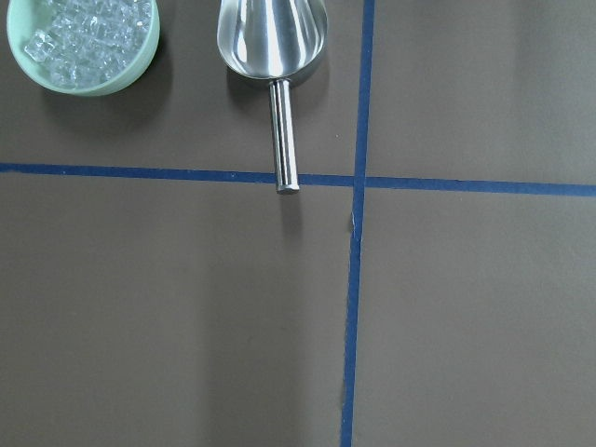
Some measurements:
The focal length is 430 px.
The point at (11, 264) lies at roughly 42cm from the camera.
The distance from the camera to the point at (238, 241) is 40cm.
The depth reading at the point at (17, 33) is 38cm.
